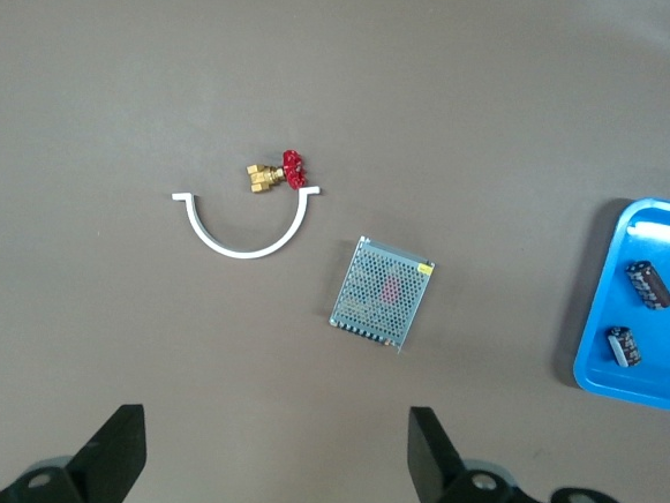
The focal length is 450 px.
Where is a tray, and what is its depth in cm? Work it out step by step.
Position in the image: (642, 227)
Edges: (621, 214), (621, 398)
Size in the image = 398 − 214 = 184 px
True size ≈ 24.7 cm
Distance = focal length × true size ÷ size in the image = 450 × 24.7 ÷ 184 = 60.4 cm
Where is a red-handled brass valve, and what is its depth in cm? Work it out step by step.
Position in the image: (263, 175)
Edges: (250, 176), (302, 168)
Size in the image = √((302 − 250)² + (176 − 168)²) = 53 px
True size ≈ 7.0 cm
Distance = focal length × true size ÷ size in the image = 450 × 7.0 ÷ 53 = 59.4 cm
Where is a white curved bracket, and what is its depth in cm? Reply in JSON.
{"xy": [309, 190], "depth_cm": 58.6}
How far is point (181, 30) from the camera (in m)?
0.593
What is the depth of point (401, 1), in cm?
57.0
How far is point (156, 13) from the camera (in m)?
0.592
